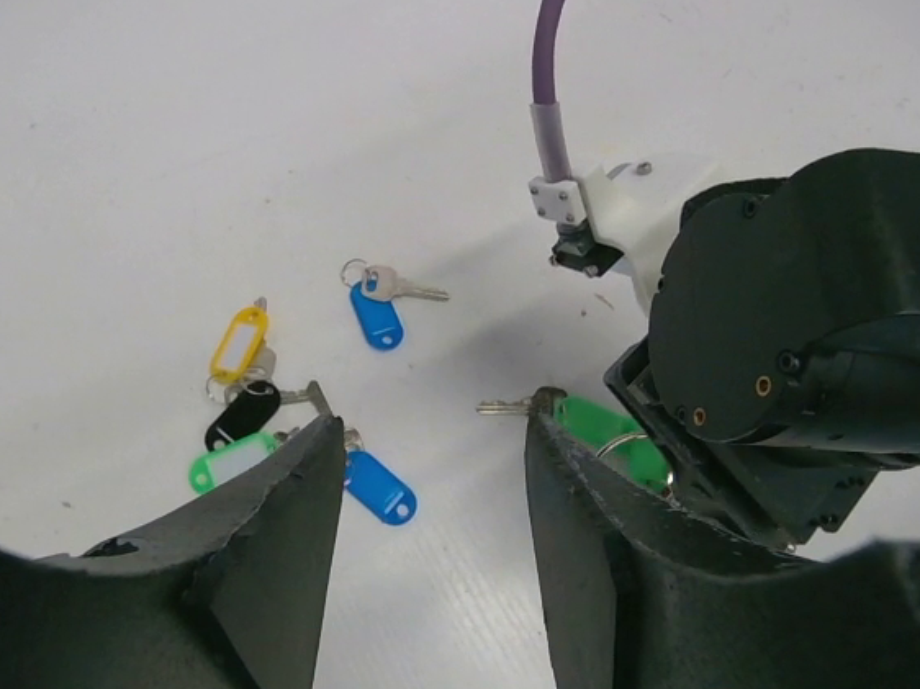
Question: how far forward along the gripper's pointing direction is the green tag at (588,421) relative to the finger tips
I need it in cm. Leave out the unit.
Answer: 11.8

Question: Left or right of the gripper: the green tag at (588,421)?
Answer: right

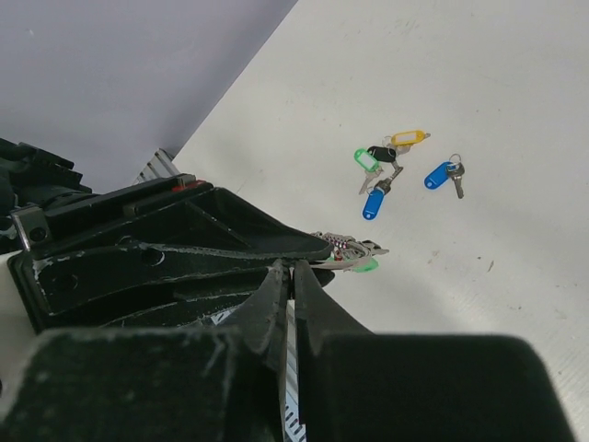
Question: how far forward along the gripper's pointing direction is the bigger silver key at (455,170) relative to the finger tips
I need it in cm. Leave out the unit.
Answer: 29.1

Question: Left or right of the gripper: the bigger silver key at (455,170)?
Answer: right

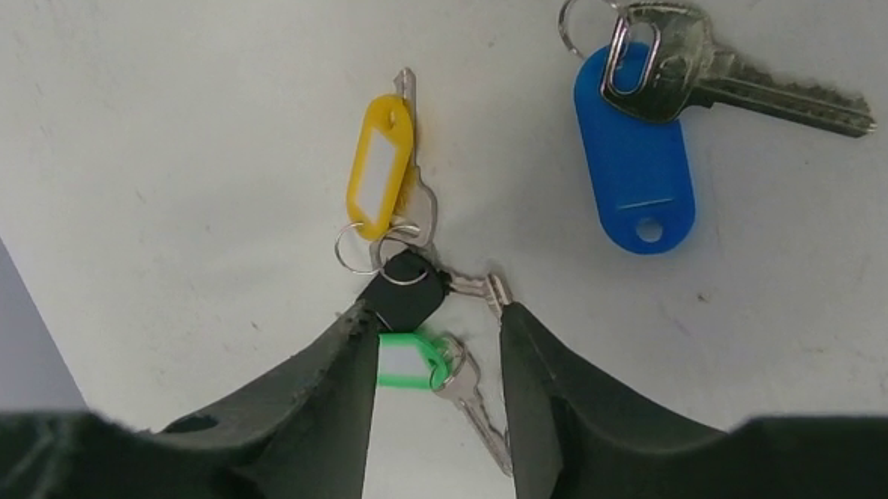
Question: how far forward along the gripper's pointing direction is the yellow tag at (385,150) relative to the finger tips
I need it in cm. Leave out the unit.
Answer: 5.4

Question: Left or right of the gripper: the bigger silver key at (689,71)?
Answer: right

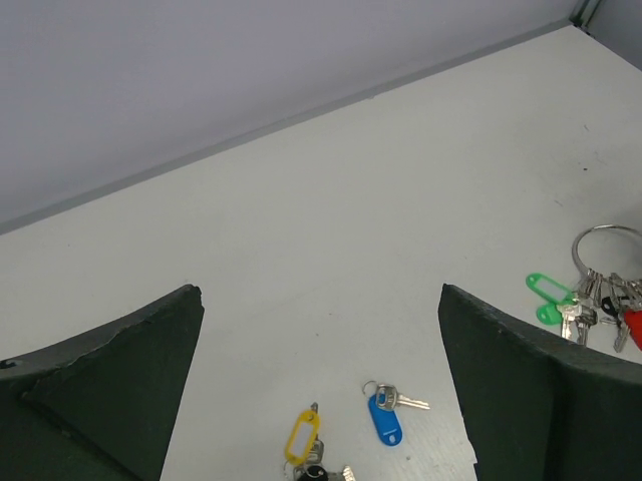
Question: how far forward along the gripper's pointing direction is the green tag at (549,290) relative to the finger tips
I need it in cm. Leave out the unit.
Answer: 16.0

Question: Left or right of the gripper: the yellow tag at (306,428)?
Answer: left

